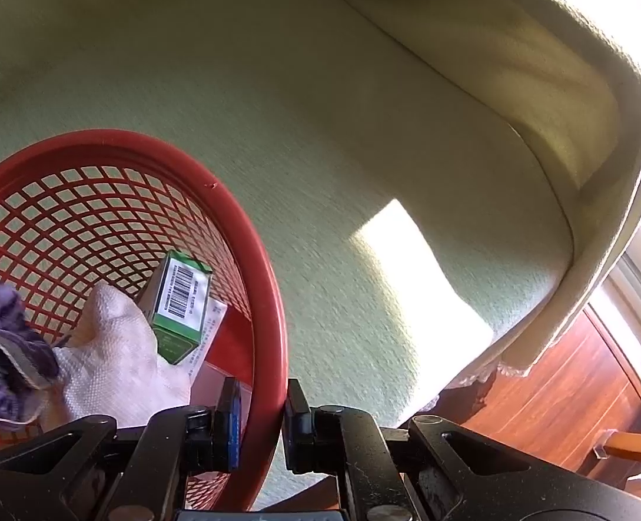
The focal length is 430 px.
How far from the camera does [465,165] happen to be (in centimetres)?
41.2

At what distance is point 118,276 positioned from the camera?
0.227 meters

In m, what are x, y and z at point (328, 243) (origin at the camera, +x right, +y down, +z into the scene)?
(0.007, -0.014, 0.369)

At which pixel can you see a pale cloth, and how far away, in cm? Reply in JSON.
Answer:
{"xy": [119, 354], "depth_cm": 16.4}

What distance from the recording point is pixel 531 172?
418mm

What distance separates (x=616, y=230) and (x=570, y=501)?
0.387m

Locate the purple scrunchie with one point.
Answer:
(2, 348)

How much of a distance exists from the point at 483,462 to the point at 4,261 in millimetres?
233

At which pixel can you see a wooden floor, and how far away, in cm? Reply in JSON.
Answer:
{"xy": [573, 395], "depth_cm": 71.9}

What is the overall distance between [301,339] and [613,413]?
75.1 cm

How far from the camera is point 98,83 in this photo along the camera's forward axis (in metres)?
0.440

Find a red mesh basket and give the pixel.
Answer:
(261, 301)

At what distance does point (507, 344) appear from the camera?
0.473m

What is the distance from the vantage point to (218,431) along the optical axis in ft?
0.306

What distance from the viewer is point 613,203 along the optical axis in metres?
0.347

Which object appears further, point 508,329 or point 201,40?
point 201,40

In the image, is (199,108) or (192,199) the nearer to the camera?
(192,199)

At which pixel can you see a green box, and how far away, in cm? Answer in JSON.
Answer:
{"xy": [181, 307], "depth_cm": 21.0}

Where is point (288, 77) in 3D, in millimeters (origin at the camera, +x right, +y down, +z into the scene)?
(-30, -197, 444)

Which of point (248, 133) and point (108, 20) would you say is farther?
point (108, 20)

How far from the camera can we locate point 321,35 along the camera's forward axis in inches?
18.75

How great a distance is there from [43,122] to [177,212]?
378 millimetres
